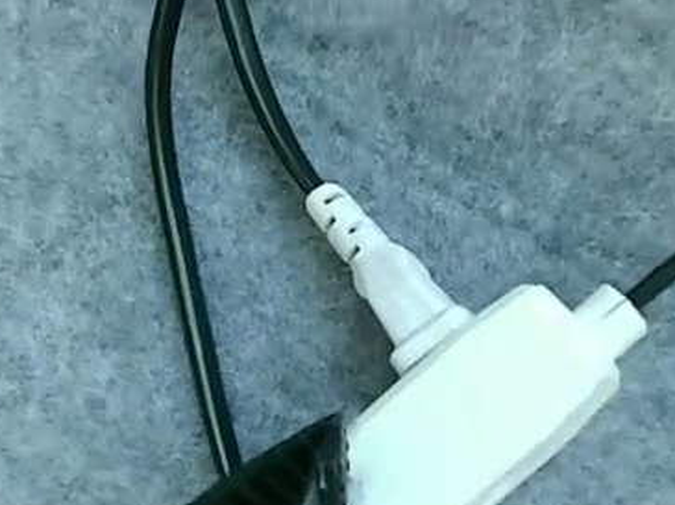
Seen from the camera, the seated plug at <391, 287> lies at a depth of fifteen centimetres.
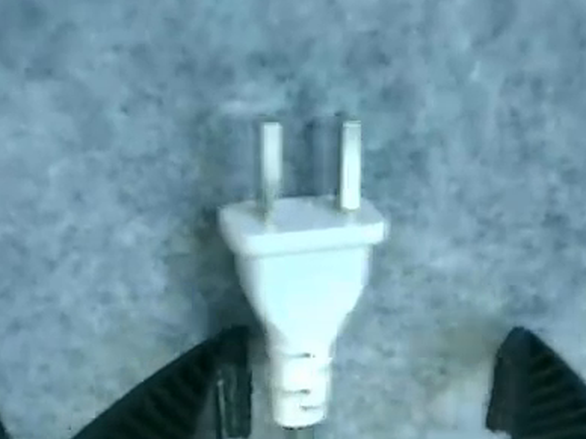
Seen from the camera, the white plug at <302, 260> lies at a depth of eleven centimetres.
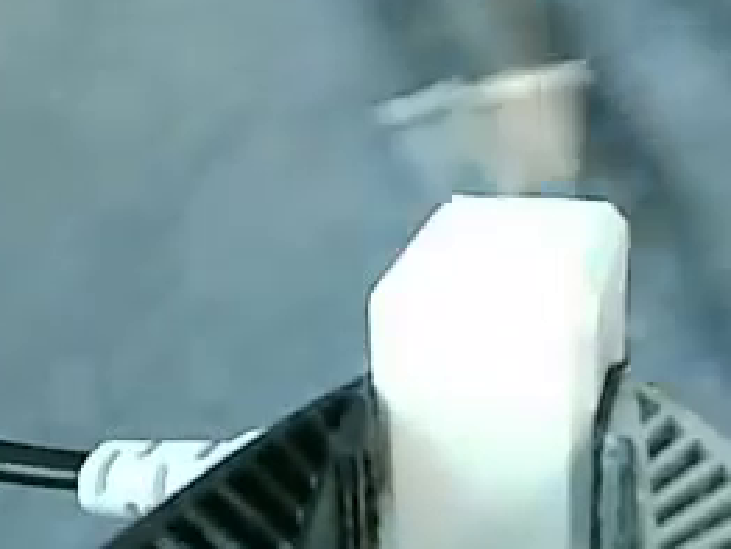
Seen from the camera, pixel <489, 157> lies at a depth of twenty-one centimetres.
